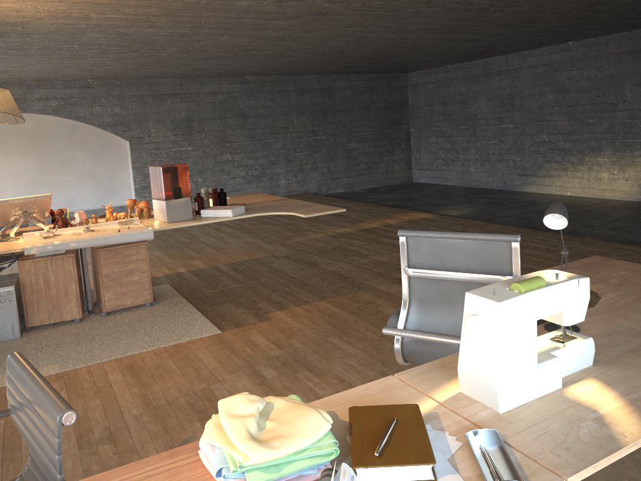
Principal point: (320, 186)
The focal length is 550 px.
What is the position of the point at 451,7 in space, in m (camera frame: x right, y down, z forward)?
(1.33, -1.81, 5.60)

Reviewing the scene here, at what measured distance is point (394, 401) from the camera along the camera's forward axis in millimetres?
1361

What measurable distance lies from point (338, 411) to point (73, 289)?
141 inches

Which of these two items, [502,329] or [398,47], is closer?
[502,329]

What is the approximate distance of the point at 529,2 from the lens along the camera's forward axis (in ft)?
18.5

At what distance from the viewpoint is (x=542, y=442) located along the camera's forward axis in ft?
3.77

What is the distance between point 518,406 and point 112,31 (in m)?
5.39

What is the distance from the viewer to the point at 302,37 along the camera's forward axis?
6827 mm

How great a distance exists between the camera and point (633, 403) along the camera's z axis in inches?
50.2

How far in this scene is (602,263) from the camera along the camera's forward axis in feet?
7.92

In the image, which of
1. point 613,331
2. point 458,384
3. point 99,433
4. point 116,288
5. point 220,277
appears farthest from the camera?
point 220,277

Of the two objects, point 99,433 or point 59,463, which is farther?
point 99,433

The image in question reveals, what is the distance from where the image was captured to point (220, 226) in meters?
8.48

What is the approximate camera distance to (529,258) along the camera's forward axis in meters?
5.38

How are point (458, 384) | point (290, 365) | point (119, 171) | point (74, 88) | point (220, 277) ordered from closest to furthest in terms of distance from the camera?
point (458, 384) < point (290, 365) < point (220, 277) < point (74, 88) < point (119, 171)

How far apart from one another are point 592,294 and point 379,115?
8.98 metres

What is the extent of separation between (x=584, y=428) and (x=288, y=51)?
7230 millimetres

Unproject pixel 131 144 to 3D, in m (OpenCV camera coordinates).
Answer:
(-3.50, -0.78, 10.21)

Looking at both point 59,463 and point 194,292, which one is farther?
point 194,292

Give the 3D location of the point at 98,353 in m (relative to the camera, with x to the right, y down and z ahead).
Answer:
(-1.49, 1.12, 3.72)

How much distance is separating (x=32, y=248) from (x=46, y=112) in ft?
21.7

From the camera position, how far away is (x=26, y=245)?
153 inches

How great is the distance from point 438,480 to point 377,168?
39.2 feet
